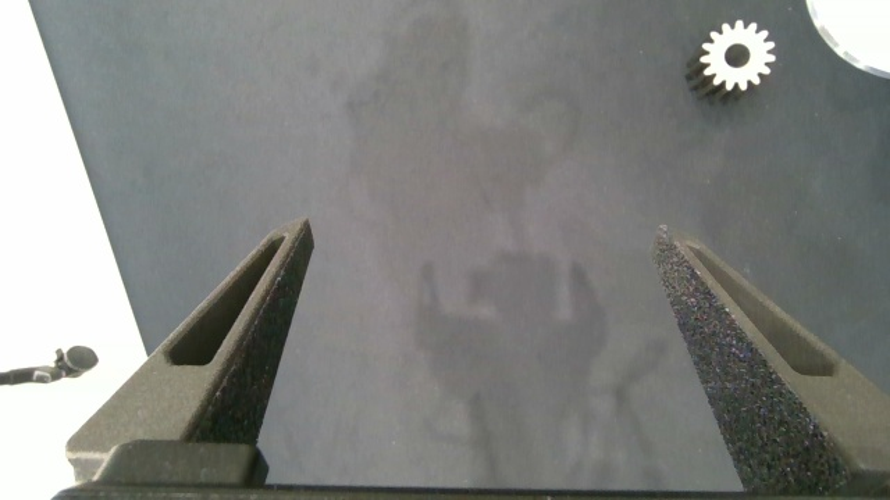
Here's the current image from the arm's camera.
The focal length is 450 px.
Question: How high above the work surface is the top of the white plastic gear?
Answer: Its top is 2.5cm up.

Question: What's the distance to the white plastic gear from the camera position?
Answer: Roughly 27.2cm.

